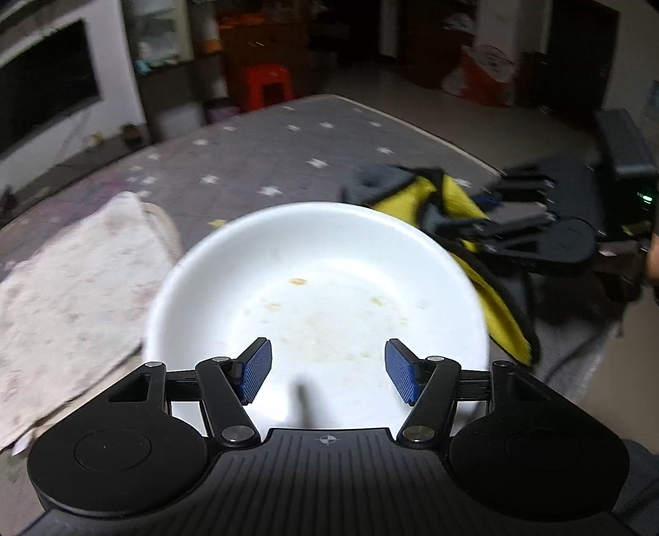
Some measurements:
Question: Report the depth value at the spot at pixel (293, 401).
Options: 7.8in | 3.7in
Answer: 7.8in

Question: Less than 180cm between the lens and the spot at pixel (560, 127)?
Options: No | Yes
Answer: No

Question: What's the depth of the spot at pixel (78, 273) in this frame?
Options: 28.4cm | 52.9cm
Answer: 28.4cm

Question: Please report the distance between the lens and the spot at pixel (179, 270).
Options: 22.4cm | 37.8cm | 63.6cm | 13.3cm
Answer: 22.4cm

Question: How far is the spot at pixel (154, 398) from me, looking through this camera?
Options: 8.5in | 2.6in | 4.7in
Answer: 2.6in

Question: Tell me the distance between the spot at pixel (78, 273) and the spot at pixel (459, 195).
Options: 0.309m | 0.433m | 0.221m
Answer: 0.433m

